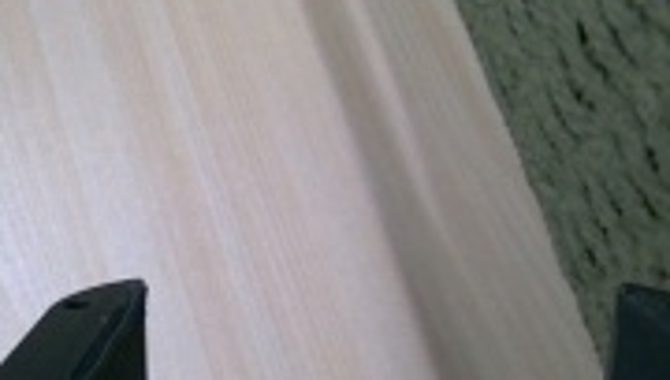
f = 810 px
Comparing how far pixel column 616, row 57 and pixel column 206, row 173 are from the camera, the farther is pixel column 206, row 173.
The camera sees pixel column 53, row 132 at a depth of 24.5 centimetres.
The camera sees pixel column 560, row 106 at a depth of 20.2 centimetres.
The Euclidean distance from pixel column 616, row 57 to pixel column 16, row 318 measures 16.9 centimetres.
From the lens, pixel column 16, row 318 is about 22.4 centimetres away.
